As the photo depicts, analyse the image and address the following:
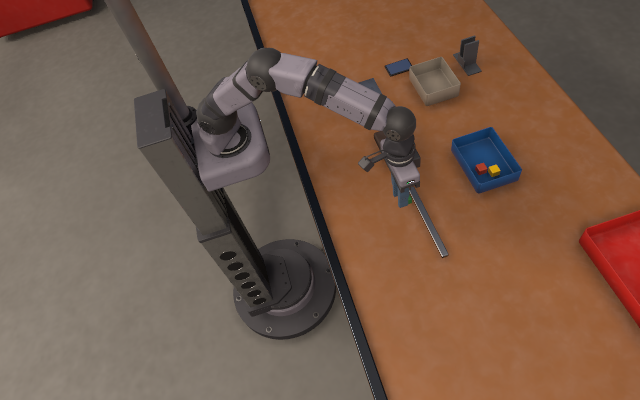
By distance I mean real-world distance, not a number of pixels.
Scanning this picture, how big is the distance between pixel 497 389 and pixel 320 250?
1.253m

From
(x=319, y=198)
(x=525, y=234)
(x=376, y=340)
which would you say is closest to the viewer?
(x=376, y=340)

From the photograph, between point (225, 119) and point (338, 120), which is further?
point (338, 120)

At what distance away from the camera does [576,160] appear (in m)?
1.351

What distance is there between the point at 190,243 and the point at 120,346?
57.7cm

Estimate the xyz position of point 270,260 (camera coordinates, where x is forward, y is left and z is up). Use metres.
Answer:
(2.113, 0.224, -0.273)

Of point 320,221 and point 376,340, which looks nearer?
point 376,340

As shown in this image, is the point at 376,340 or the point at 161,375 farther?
the point at 161,375

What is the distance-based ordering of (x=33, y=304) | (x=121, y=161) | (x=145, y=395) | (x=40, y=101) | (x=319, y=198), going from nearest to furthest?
(x=319, y=198)
(x=145, y=395)
(x=33, y=304)
(x=121, y=161)
(x=40, y=101)

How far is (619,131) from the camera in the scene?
2.396m

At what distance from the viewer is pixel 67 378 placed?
2.115 meters

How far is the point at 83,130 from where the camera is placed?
3021mm

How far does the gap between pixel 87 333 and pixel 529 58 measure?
7.306ft

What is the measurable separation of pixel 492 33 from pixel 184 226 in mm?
1725

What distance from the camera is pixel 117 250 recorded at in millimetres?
2461

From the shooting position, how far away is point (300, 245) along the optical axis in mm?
2258

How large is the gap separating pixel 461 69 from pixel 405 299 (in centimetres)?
86.7

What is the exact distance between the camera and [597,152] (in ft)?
4.446

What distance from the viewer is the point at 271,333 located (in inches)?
80.26

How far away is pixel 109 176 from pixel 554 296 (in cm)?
246.1

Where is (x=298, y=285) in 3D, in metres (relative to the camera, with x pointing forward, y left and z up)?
(2.042, 0.094, -0.373)

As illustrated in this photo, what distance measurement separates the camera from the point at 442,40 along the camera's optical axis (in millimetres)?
1718

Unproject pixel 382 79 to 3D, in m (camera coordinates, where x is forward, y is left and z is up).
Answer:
(1.654, -0.221, 0.426)
